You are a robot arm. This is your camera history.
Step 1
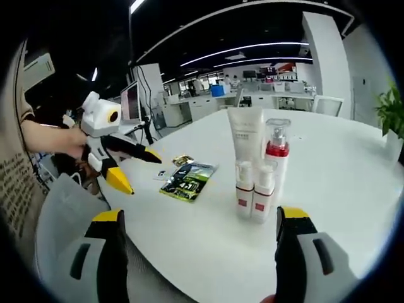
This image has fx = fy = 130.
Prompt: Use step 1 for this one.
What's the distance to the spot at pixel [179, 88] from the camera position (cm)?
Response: 509.4 cm.

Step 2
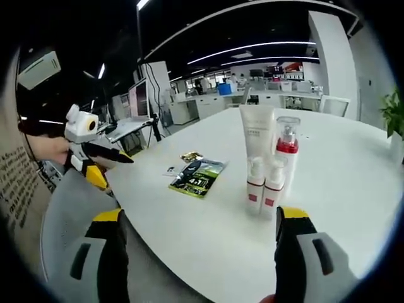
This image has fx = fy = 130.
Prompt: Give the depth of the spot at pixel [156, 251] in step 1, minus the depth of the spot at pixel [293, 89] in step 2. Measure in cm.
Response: -192.5 cm.

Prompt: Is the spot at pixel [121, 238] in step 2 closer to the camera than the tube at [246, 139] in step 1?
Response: Yes.

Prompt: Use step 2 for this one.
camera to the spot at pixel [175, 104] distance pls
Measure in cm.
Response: 364.2 cm.

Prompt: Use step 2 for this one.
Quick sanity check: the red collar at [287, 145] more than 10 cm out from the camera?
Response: Yes.

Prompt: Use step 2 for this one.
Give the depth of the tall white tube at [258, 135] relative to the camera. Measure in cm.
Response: 20.5 cm.

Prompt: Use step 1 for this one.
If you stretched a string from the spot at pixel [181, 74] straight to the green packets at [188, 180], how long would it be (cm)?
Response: 569.6 cm.

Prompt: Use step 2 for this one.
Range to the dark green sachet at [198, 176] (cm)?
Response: 37.3 cm.

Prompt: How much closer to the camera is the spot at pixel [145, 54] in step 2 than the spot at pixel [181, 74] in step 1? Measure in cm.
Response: 176.5 cm.

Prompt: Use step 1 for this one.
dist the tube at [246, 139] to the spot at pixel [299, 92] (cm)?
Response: 303.5 cm.

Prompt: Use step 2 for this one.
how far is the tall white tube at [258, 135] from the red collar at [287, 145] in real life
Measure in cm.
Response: 5.3 cm.

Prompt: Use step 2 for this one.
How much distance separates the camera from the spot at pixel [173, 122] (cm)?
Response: 395.0 cm.

